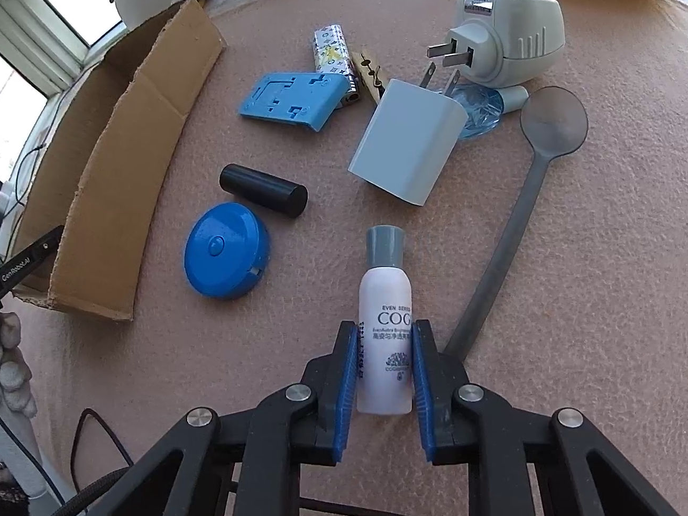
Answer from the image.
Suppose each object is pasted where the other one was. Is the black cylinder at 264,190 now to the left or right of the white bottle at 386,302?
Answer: right
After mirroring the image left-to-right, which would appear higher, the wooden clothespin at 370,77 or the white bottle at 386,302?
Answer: the wooden clothespin
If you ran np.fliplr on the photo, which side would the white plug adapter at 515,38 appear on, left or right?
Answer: left
